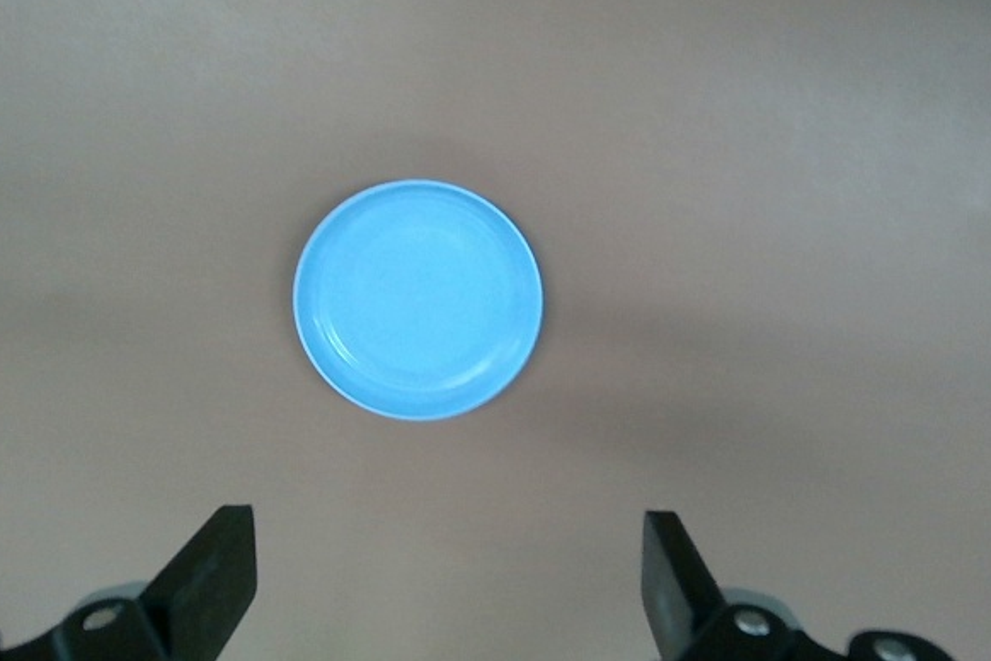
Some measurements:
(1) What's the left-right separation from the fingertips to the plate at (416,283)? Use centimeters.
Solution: The left/right gap between the gripper fingers and the plate at (416,283) measures 5.3cm left.
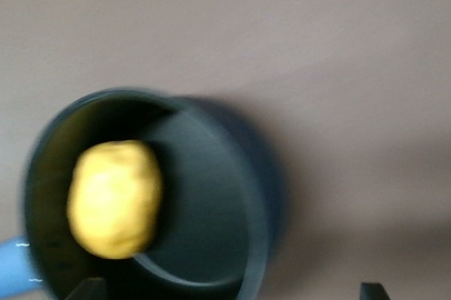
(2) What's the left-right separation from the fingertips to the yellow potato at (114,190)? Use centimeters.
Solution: The left/right gap between the gripper fingers and the yellow potato at (114,190) measures 9.6cm left.
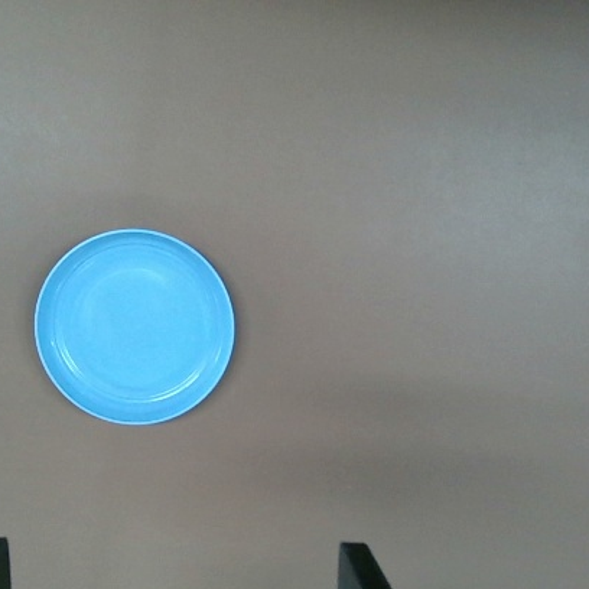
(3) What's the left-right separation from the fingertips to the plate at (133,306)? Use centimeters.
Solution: The left/right gap between the gripper fingers and the plate at (133,306) measures 6.9cm left.
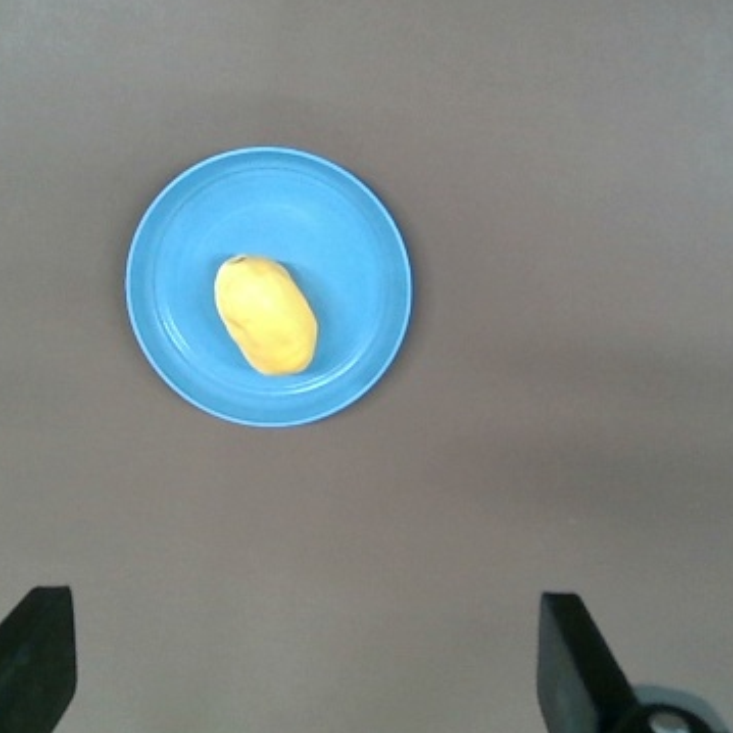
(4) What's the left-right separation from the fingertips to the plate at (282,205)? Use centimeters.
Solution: The left/right gap between the gripper fingers and the plate at (282,205) measures 4.4cm left.
